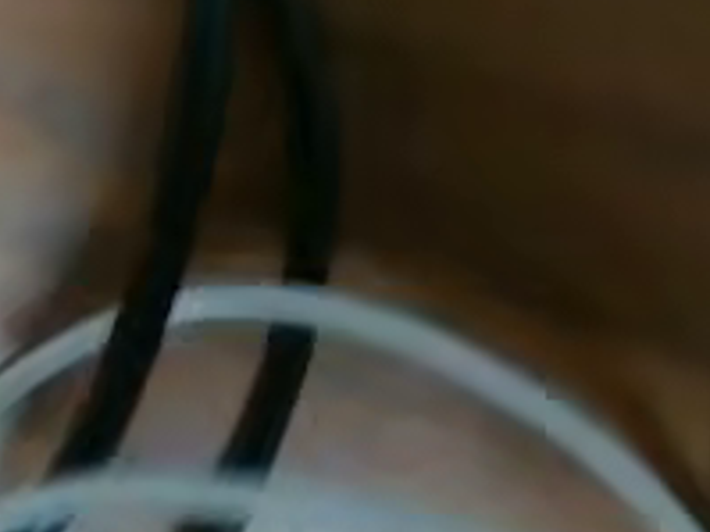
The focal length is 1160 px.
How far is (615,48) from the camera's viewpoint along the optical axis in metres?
0.118

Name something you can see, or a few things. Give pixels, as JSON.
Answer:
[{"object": "white cable", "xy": [369, 323]}]

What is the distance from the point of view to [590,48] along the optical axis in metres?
0.118

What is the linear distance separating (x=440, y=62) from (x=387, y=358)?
0.031 meters

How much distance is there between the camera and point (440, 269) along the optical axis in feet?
0.399

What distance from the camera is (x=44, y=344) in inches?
4.88

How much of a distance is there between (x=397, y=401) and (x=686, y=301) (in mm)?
32

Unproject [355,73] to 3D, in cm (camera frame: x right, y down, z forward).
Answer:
(0.0, -2.0, 11.9)

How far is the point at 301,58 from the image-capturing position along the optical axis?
4.66 inches

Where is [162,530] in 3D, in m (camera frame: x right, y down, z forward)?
(-0.021, 0.029, 0.126)

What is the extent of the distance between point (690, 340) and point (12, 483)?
2.92 inches

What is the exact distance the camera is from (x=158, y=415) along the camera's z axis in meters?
0.125

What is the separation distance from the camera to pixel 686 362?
0.401 ft

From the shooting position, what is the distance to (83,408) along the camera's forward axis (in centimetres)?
12.2
